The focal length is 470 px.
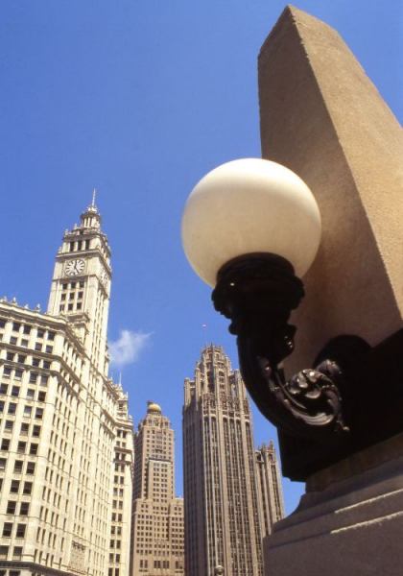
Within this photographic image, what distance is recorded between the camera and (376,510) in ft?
4.83

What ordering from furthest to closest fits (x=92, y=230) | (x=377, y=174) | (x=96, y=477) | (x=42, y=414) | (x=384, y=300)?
(x=92, y=230), (x=96, y=477), (x=42, y=414), (x=377, y=174), (x=384, y=300)

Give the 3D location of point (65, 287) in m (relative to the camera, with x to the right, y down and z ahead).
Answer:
(-20.07, -0.07, 69.00)

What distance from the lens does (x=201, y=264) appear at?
1.91 meters

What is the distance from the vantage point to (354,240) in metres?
2.03

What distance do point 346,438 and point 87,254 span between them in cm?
7219

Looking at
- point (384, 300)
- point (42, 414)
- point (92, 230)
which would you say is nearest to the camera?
point (384, 300)

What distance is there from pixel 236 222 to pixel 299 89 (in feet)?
4.64

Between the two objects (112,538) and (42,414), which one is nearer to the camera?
(42,414)

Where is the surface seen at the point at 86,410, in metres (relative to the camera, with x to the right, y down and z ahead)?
(-15.00, 16.00, 61.06)

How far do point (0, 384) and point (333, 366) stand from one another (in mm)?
53473

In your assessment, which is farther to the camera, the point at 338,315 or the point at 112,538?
the point at 112,538

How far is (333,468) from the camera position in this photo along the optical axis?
73.9 inches

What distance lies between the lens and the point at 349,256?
80.6 inches

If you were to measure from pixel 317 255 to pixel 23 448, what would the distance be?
51.1 metres

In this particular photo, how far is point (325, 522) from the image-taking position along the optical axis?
5.45 ft

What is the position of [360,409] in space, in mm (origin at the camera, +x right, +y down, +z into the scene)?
(598, 457, 1757)

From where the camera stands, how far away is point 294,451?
2004mm

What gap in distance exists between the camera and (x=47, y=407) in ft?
166

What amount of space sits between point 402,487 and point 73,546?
59.4 metres

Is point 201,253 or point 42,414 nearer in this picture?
point 201,253

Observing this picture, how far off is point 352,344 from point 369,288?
24cm

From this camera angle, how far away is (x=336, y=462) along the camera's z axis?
1.85 meters
